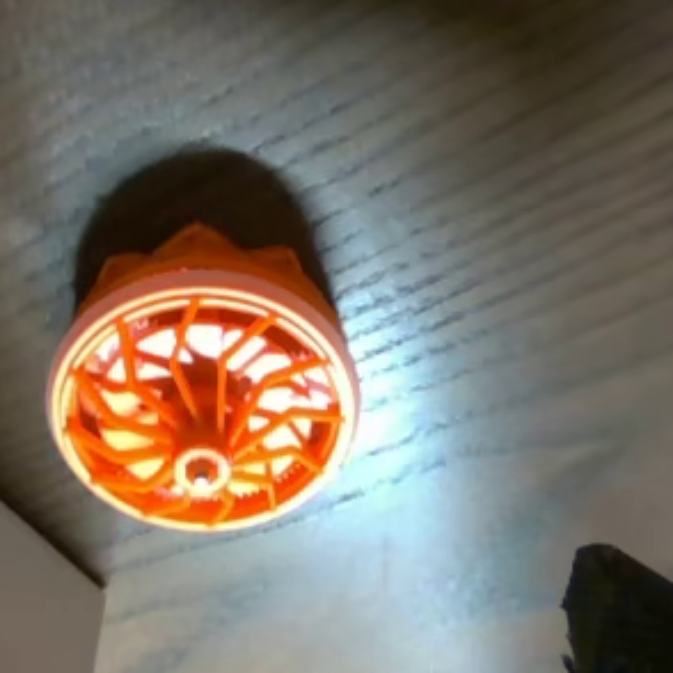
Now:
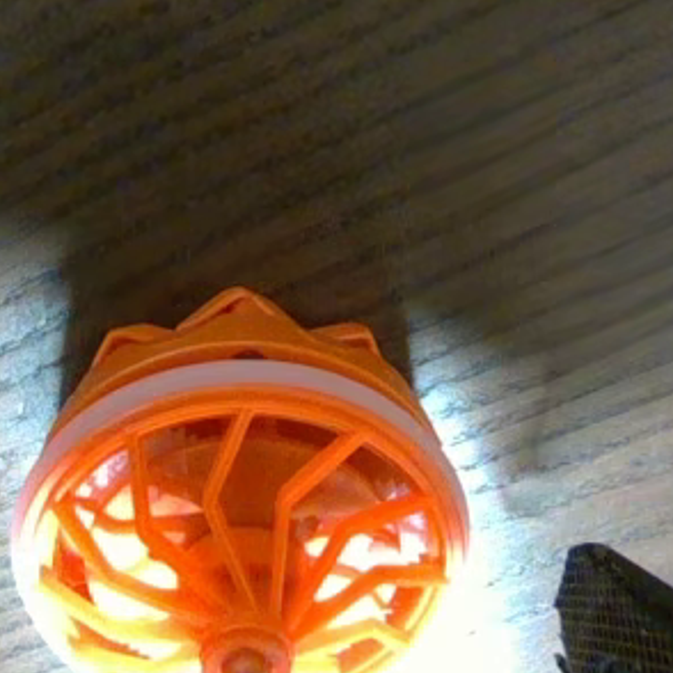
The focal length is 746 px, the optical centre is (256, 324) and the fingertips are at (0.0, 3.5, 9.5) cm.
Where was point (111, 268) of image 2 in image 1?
[105, 215]
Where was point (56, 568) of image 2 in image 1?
[76, 417]
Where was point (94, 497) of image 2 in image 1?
[99, 368]
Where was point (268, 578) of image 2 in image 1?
[215, 414]
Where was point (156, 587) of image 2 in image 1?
[144, 423]
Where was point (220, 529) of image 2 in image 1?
[183, 386]
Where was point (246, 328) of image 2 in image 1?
[198, 250]
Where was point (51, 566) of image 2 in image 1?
[73, 415]
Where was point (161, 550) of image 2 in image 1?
[146, 400]
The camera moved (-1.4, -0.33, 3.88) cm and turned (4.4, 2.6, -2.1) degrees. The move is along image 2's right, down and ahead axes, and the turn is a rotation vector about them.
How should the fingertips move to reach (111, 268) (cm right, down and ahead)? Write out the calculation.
Same point in image 1: (105, 215)
Lens distortion: small
With the camera's turn undone = (105, 215) rotated by (-4.4, -2.6, 2.1) degrees = (74, 266)
Disparity in x = 74 − 111 = -37 px
Pixels from centre = 74 − 256 = -182 px
Depth = (focal length × move right − pixels from centre × move ahead) ÷ disparity = (746 × (-1.4) − (-182) × 3.88) ÷ (-37) = (-1044.4 − (-706.16)) ÷ (-37) = -338.24 ÷ (-37) = 9.1 cm
Right of the camera = (x − centre x) × depth ÷ focal length = (111 − 256) × 9.1 ÷ 746 = -1.8 cm
Down from the camera = (y − centre y) × depth ÷ focal length = (268 − 324) × 9.1 ÷ 746 = -0.7 cm
Offset = (right, down, depth) − fingertips = (-1.8, -0.7, 9.1) − (0.0, 3.5, 9.5) = (-1.8, -4.2, -0.4) cm
Between the fingers? no
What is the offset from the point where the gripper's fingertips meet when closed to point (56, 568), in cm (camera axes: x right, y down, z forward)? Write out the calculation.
Same point in image 1: (76, 417)
Lens distortion: small
With the camera's turn undone = (76, 417) rotated by (-4.4, -2.6, 2.1) degrees = (33, 470)
Disparity in y = 470 − 568 = -98 px
Pixels from centre = 470 − 324 = 146 px
Depth = (focal length × move down − pixels from centre × move ahead) ÷ disparity = (746 × (-0.33) − 146 × 3.88) ÷ (-98) = (-246.18 − 566.48) ÷ (-98) = -812.66 ÷ (-98) = 8.3 cm
Right of the camera = (x − centre x) × depth ÷ focal length = (56 − 256) × 8.3 ÷ 746 = -2.2 cm
Down from the camera = (y − centre y) × depth ÷ focal length = (568 − 324) × 8.3 ÷ 746 = 2.7 cm
Offset = (right, down, depth) − fingertips = (-2.2, 2.7, 8.3) − (0.0, 3.5, 9.5) = (-2.2, -0.8, -1.2) cm
Between the fingers? maybe
